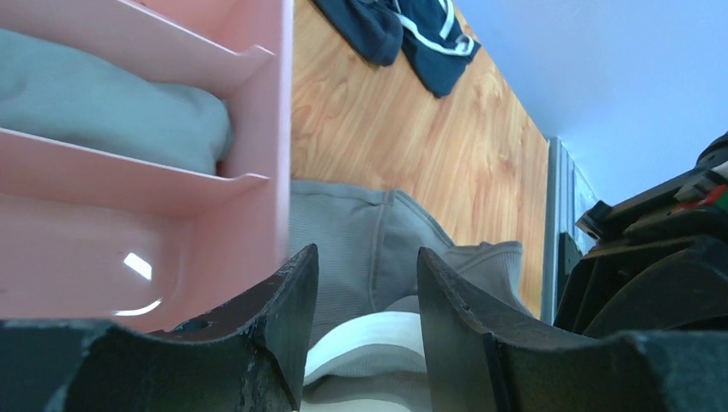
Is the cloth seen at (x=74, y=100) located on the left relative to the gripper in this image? yes
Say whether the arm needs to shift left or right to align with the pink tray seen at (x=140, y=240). left
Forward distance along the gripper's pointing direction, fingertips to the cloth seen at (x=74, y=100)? 3.9 cm
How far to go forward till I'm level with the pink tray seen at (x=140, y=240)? 1.8 cm
